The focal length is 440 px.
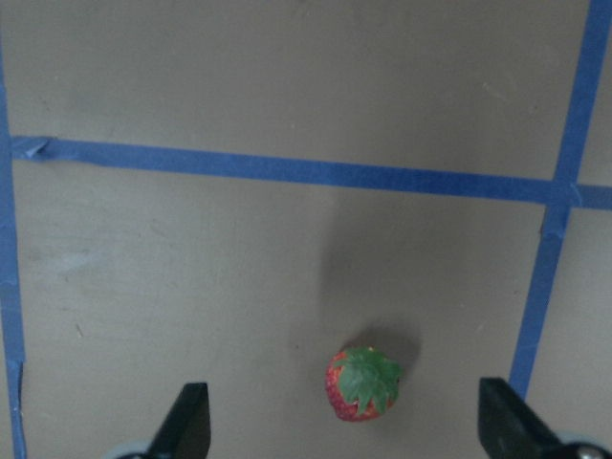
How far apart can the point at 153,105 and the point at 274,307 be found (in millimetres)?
101

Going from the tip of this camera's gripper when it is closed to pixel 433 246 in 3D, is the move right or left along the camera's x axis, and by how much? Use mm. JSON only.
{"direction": "right", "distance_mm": 43}

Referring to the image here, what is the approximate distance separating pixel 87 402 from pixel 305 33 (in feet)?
0.65

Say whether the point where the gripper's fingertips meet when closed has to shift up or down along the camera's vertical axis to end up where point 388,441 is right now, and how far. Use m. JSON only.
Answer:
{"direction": "down", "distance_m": 0.047}

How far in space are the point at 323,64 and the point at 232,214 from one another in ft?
0.24

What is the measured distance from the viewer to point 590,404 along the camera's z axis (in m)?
0.21

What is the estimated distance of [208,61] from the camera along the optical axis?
0.18m

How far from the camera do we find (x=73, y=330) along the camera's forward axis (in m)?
0.21

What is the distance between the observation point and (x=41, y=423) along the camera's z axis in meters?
0.22

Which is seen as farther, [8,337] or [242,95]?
[8,337]

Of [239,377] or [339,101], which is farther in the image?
[239,377]

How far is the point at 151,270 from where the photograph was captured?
0.655 feet

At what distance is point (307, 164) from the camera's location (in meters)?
0.19

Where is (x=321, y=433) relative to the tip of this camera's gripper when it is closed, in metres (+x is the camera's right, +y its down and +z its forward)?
(-0.005, 0.043, 0.059)

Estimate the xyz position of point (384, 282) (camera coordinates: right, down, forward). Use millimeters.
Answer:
(35, 23, 200)

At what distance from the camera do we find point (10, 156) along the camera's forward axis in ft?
0.61

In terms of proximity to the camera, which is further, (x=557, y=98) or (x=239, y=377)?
(x=239, y=377)

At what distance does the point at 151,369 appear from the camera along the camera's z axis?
0.695ft

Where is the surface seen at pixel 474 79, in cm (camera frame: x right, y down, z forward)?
(6.7, -6.1, 17.8)

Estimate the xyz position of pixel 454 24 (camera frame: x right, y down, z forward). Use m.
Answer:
(0.058, -0.081, 0.173)

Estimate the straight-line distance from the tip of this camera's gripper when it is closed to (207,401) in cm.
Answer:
4.8

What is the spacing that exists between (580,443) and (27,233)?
216mm

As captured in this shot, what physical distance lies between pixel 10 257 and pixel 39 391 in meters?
0.07

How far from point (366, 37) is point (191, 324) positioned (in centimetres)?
14.6

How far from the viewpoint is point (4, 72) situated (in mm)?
179
